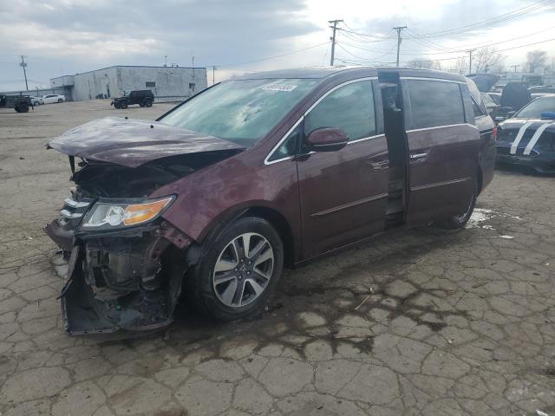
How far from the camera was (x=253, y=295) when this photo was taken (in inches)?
129

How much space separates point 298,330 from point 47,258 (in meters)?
2.74

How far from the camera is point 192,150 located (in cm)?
295

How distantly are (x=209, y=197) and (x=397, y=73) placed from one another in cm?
248

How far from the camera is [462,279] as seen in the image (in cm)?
396

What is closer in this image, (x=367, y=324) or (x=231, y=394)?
(x=231, y=394)

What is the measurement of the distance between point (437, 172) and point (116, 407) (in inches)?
141

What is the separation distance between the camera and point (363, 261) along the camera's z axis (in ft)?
14.5

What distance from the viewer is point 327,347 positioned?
9.55 ft

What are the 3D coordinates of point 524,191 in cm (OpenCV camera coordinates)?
(410, -27, 734)

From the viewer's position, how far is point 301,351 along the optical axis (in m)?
2.87

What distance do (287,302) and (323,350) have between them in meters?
0.73

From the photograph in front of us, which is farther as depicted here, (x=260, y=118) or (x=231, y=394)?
(x=260, y=118)

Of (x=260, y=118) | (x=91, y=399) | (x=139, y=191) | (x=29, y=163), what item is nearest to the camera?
(x=91, y=399)

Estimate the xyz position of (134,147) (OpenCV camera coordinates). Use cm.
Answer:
(-94, -40, 292)

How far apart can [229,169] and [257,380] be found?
4.50 ft

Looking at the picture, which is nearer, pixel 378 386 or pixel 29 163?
pixel 378 386

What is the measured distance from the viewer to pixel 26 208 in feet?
19.9

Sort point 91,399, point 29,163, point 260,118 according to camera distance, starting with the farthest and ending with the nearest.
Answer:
point 29,163, point 260,118, point 91,399

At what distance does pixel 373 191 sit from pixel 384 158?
32 centimetres

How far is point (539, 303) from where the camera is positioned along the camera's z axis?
3498mm

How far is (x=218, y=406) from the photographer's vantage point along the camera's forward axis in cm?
237

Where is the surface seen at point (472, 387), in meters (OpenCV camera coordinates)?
(1.10, 1.02, 2.50)
